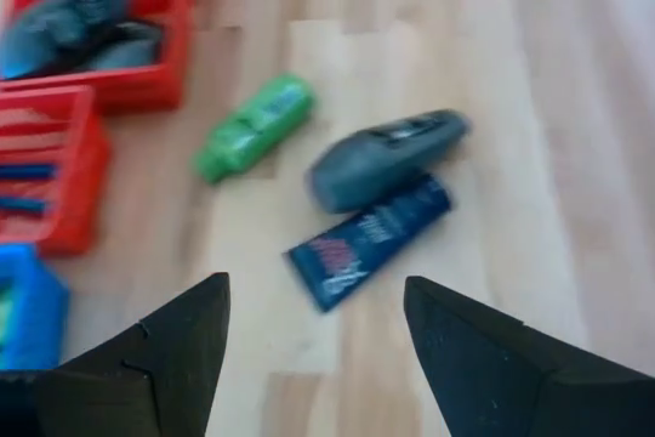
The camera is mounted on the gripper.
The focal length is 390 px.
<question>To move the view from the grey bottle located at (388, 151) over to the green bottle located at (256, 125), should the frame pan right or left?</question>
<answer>left</answer>
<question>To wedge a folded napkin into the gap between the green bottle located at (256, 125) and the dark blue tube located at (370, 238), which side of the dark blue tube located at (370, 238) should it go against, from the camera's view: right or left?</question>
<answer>left</answer>
